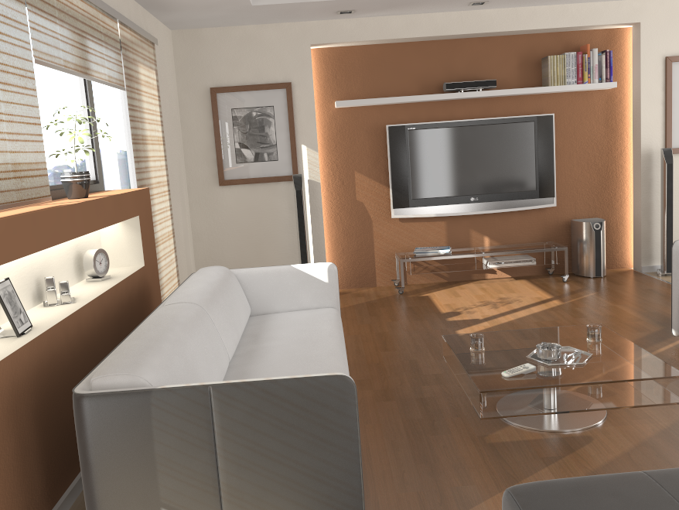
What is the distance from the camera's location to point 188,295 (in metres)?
3.38

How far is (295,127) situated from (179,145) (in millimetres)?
1047

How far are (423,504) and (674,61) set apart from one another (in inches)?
208

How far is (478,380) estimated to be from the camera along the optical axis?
3.07m

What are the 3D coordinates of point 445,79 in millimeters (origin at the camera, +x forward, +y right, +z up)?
(6483, 998, 1661)

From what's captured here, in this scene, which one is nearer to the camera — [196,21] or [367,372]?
[367,372]

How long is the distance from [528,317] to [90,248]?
10.4 feet

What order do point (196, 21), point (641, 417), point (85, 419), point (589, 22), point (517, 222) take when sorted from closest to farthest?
point (85, 419)
point (641, 417)
point (196, 21)
point (589, 22)
point (517, 222)

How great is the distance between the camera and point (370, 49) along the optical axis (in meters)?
6.42

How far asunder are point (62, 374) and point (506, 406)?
1.92m

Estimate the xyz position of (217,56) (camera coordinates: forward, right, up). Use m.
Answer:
(6.15, -1.09, 1.78)

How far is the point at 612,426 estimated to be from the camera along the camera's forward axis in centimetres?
320

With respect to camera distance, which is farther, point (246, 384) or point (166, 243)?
point (166, 243)

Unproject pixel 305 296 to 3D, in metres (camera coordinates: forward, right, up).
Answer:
(4.34, -0.21, -0.26)

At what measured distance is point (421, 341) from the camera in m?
4.78

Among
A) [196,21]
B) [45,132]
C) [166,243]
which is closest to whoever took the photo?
[45,132]

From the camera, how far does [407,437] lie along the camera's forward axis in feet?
10.6

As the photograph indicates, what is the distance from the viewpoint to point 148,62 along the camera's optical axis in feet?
16.8

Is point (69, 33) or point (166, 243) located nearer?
point (69, 33)

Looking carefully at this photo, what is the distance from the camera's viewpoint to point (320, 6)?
5.54 m

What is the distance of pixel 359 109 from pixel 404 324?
230 cm

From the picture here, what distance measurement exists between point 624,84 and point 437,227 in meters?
2.23

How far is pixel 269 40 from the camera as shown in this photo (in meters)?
6.14
